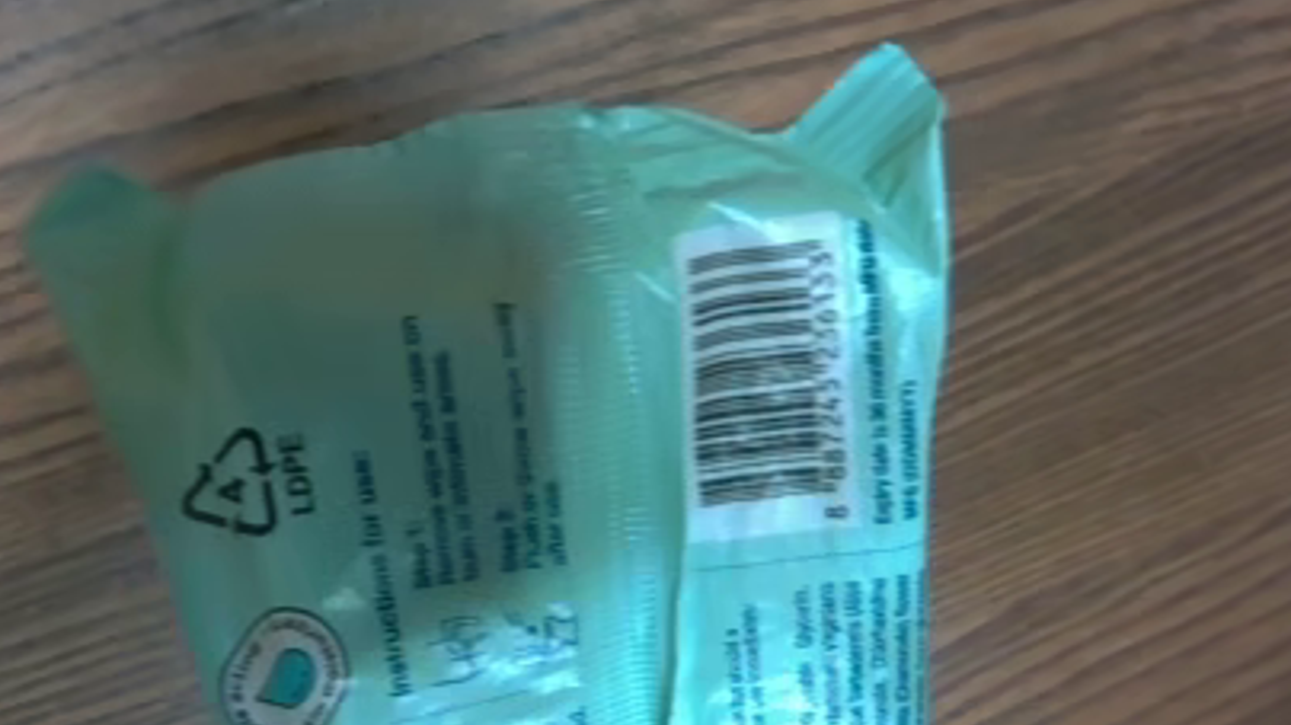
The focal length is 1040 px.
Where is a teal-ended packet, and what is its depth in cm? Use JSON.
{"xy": [516, 352], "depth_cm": 8.7}
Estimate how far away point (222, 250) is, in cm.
8.6
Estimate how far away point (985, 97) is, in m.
0.20
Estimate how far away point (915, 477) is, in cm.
9.6
